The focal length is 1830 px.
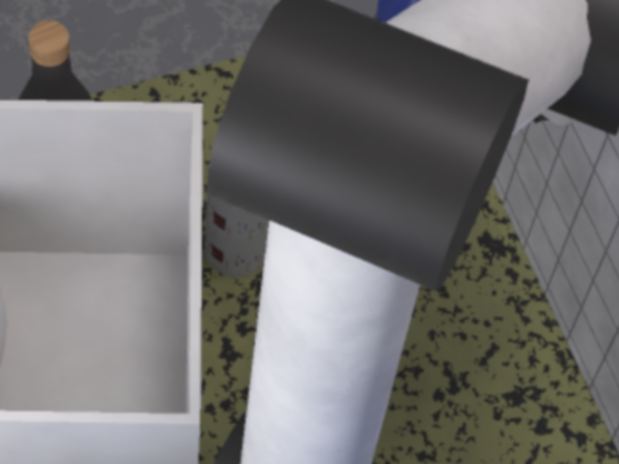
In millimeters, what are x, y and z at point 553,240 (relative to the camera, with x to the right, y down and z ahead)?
(244, 9, 1863)

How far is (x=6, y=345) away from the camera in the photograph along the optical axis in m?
1.489

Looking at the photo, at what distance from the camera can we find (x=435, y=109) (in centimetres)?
82.1

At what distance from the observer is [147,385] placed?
4.856ft

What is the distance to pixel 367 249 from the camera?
0.849 metres

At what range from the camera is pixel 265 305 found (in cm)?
99.0

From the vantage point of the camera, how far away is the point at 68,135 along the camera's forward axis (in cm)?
138.0

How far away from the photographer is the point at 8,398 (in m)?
1.465

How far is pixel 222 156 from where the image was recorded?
843 mm

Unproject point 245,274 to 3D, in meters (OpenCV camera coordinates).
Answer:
(-0.054, 0.036, 1.534)

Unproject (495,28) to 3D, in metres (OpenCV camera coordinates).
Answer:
(0.090, -0.099, 0.905)

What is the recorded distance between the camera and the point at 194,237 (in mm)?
1303
